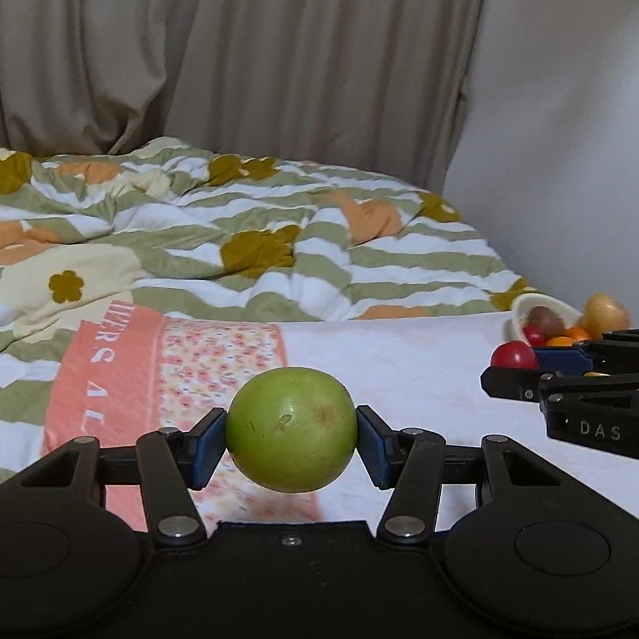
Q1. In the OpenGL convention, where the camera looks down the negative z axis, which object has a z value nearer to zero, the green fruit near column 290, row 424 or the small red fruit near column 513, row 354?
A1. the green fruit

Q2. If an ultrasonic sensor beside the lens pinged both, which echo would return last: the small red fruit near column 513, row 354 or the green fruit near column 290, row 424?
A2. the small red fruit

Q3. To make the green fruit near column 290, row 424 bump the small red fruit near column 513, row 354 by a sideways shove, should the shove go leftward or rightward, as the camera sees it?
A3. rightward

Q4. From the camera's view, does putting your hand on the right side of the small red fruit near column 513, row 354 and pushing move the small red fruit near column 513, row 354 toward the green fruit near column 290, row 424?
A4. yes

